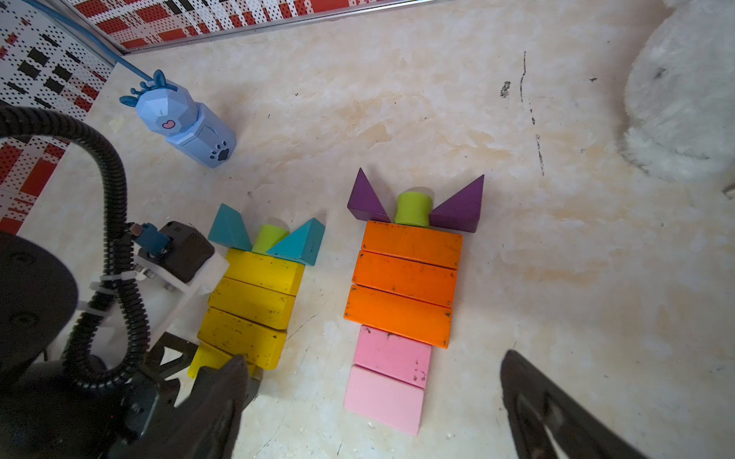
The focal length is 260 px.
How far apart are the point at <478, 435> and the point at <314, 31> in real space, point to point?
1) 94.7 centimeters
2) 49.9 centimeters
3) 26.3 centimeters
2
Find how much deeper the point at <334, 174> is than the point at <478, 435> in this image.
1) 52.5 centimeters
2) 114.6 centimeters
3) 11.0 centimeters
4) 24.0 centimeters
3
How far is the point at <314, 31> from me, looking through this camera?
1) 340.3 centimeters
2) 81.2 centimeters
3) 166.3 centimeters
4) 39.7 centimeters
4
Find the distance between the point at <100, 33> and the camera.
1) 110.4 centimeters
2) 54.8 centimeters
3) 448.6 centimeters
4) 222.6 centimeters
2
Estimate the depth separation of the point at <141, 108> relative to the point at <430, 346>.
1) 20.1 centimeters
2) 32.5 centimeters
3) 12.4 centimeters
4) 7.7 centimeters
4
